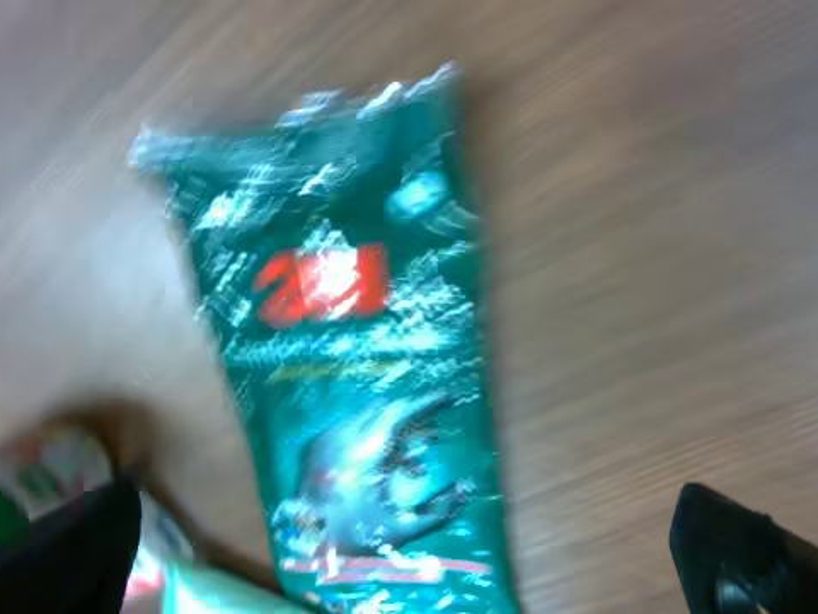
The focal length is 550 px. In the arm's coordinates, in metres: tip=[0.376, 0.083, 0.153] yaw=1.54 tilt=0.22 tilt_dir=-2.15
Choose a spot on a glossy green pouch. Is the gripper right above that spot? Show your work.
Glossy green pouch: pixel (321, 210)
Spot straight below the gripper: (475, 279)
Offset right in the image ≈ -0.067 m
Offset up in the image ≈ 0.028 m
Image right, in the arm's axes = (cos(yaw), sin(yaw)) = (cos(1.54), sin(1.54)) = (0.031, 1.000)
Image up, in the arm's axes = (-sin(yaw), cos(yaw)) = (-1.000, 0.031)
Move = offset right × image right + offset up × image up = -0.067 × (0.031, 1.000) + 0.028 × (-1.000, 0.031) = (-0.030, -0.066) m
New position = tip + move = (0.376, 0.083) + (-0.030, -0.066) = (0.346, 0.017) m
Length of the move = √((-0.030)² + (-0.066)²) = 0.072 m
Lined up (within 0.02 m)? 0.072 ≥ 0.02, so no
